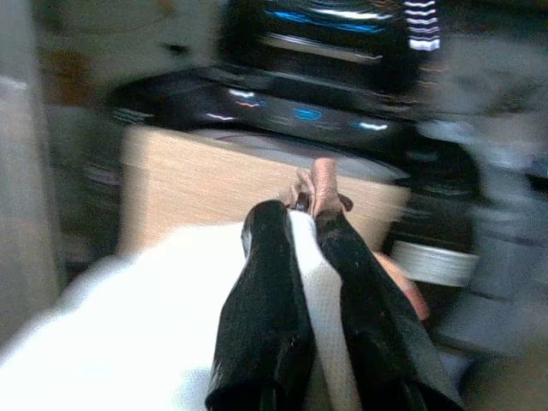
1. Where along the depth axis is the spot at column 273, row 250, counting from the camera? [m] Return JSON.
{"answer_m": 0.069}
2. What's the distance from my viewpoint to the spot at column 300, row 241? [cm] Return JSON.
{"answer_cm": 7.5}
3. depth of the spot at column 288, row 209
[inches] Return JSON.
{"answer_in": 3.5}
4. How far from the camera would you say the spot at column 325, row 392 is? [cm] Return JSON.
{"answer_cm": 5.6}
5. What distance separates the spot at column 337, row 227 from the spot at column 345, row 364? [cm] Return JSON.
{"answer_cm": 3.1}
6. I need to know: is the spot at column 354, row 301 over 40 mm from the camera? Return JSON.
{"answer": true}
